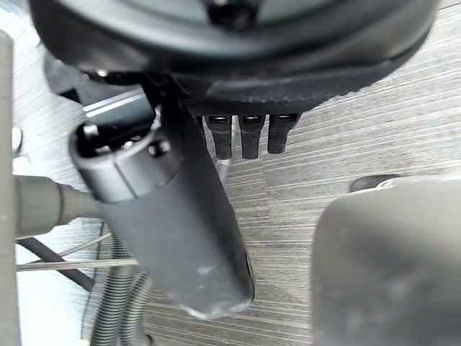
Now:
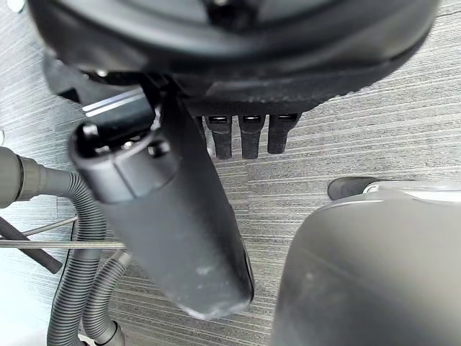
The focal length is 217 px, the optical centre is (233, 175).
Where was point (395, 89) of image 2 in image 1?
[412, 83]
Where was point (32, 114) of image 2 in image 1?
[55, 139]
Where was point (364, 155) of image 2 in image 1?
[385, 152]
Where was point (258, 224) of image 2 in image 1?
[281, 230]
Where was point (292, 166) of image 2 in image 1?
[311, 170]
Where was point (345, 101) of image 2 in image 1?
[361, 100]
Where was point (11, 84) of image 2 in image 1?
[33, 111]
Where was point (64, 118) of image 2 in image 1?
hidden
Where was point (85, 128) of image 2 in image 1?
on the gripper
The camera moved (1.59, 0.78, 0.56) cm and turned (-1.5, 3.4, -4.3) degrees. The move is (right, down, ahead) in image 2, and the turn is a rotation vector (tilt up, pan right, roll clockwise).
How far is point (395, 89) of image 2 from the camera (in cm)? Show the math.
In image 1: (412, 83)
Lens distortion: small
Corrected for the turn = (412, 83) rotated by (1.5, -3.4, 4.3) degrees = (399, 93)
Shift in x = 399 - 395 = 4 px, too small to triangulate
Depth ≈ 53.6 cm
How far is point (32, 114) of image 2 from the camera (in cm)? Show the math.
In image 1: (55, 139)
Lens distortion: small
Corrected for the turn = (55, 139) rotated by (1.5, -3.4, 4.3) degrees = (35, 117)
Shift in x = 35 - 32 = 3 px, too small to triangulate
Depth ≈ 103.5 cm
